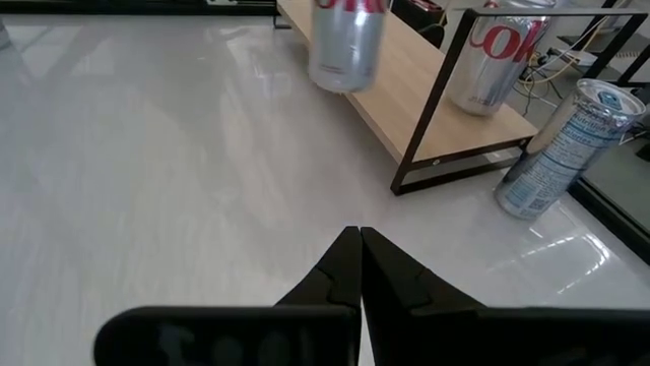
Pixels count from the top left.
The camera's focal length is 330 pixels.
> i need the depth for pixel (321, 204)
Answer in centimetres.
31.4
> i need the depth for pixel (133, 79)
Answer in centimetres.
40.8
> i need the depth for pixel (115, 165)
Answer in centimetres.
31.3
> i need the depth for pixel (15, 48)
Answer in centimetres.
41.0
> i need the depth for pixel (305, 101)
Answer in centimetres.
44.3
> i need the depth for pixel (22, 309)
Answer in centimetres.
21.2
